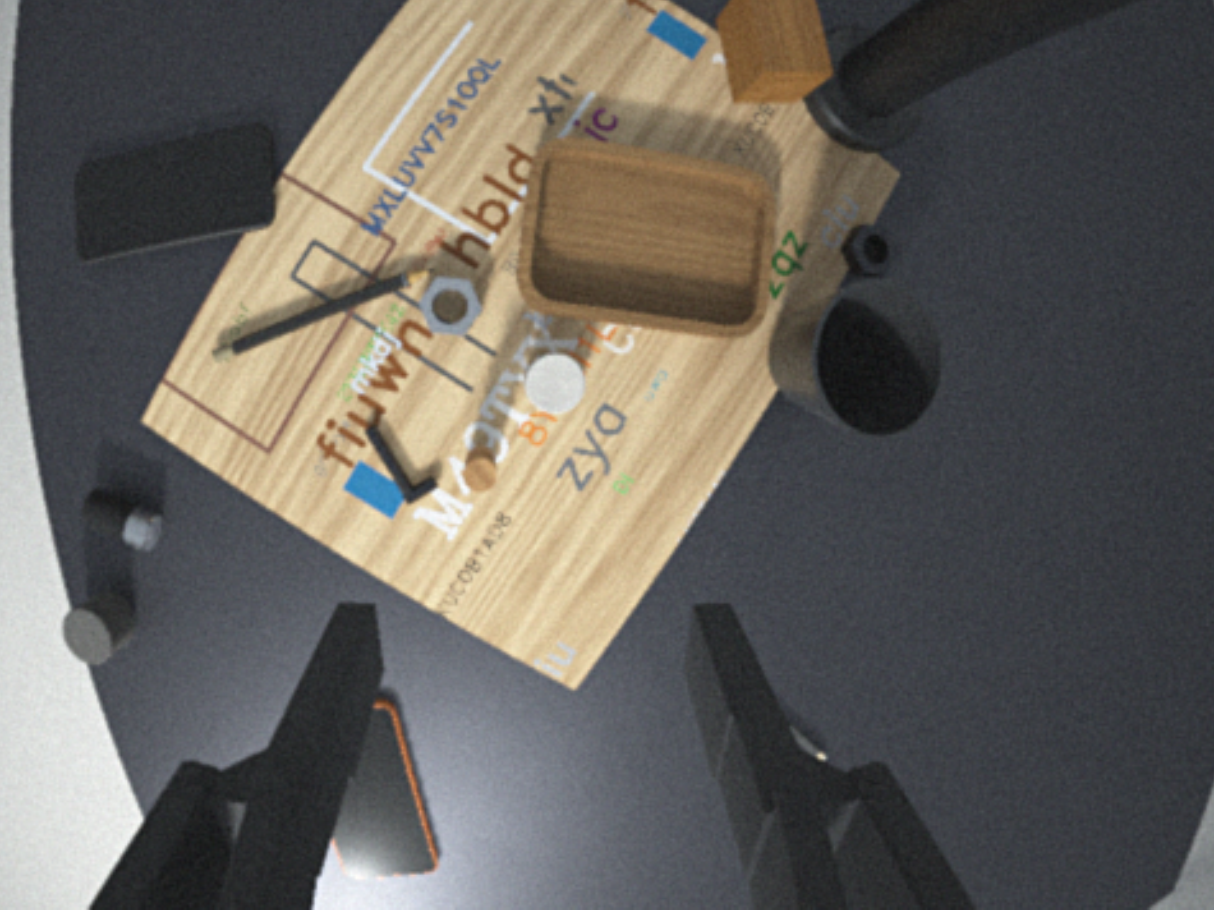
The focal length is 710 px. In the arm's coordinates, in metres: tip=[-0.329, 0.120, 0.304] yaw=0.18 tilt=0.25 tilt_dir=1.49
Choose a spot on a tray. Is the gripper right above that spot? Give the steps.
Tray: at (645, 239)
Where the gripper would land: (505, 465)
Gap right in the image ≈ 0.085 m
Gap up in the image ≈ 0.137 m
Image right, in the arm's axes = (cos(yaw), sin(yaw)) = (cos(0.18), sin(0.18)) = (0.984, 0.179)
Image up, in the arm's axes = (-sin(yaw), cos(yaw)) = (-0.179, 0.984)
Move = gap right × image right + gap up × image up = 0.085 × (0.984, 0.179) + 0.137 × (-0.179, 0.984) = (0.059, 0.150) m
Target = tip + move = (-0.329, 0.120) + (0.059, 0.150) = (-0.270, 0.270) m
Length of the move = √(0.059² + 0.150²) = 0.161 m
Lined up (within 0.02 m)? 0.161 ≥ 0.02, so no
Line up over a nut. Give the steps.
Nut: at (435, 292)
Where the gripper would land: (505, 465)
Gap right in the image ≈ -0.039 m
Gap up in the image ≈ 0.102 m
Image right, in the arm's axes = (cos(yaw), sin(yaw)) = (cos(0.18), sin(0.18)) = (0.984, 0.179)
Image up, in the arm's axes = (-sin(yaw), cos(yaw)) = (-0.179, 0.984)
Move = gap right × image right + gap up × image up = -0.039 × (0.984, 0.179) + 0.102 × (-0.179, 0.984) = (-0.057, 0.093) m
Target = tip + move = (-0.329, 0.120) + (-0.057, 0.093) = (-0.386, 0.213) m
Length of the move = √((-0.057)² + 0.093²) = 0.109 m
Lined up before the move (within 0.02 m)? 0.109 ≥ 0.02, so no
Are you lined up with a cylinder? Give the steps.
Cylinder: at (479, 469)
Where the gripper would land: (505, 465)
Gap right in the image ≈ -0.015 m
Gap up in the image ≈ 0.006 m
Image right, in the arm's axes = (cos(yaw), sin(yaw)) = (cos(0.18), sin(0.18)) = (0.984, 0.179)
Image up, in the arm's axes = (-sin(yaw), cos(yaw)) = (-0.179, 0.984)
Move = gap right × image right + gap up × image up = -0.015 × (0.984, 0.179) + 0.006 × (-0.179, 0.984) = (-0.016, 0.003) m
Target = tip + move = (-0.329, 0.120) + (-0.016, 0.003) = (-0.345, 0.123) m
Length of the move = √((-0.016)² + 0.003²) = 0.016 m
Lined up (within 0.02 m)? 0.016 < 0.02, so yes
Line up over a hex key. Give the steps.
Hex key: at (397, 469)
Where the gripper would land: (505, 465)
Gap right in the image ≈ -0.064 m
Gap up in the image ≈ -0.001 m
Image right, in the arm's axes = (cos(yaw), sin(yaw)) = (cos(0.18), sin(0.18)) = (0.984, 0.179)
Image up, in the arm's axes = (-sin(yaw), cos(yaw)) = (-0.179, 0.984)
Move = gap right × image right + gap up × image up = -0.064 × (0.984, 0.179) + (-0.001) × (-0.179, 0.984) = (-0.063, -0.012) m
Target = tip + move = (-0.329, 0.120) + (-0.063, -0.012) = (-0.392, 0.108) m
Length of the move = √((-0.063)² + (-0.012)²) = 0.064 m
Lined up before the move (within 0.02 m)? 0.064 ≥ 0.02, so no
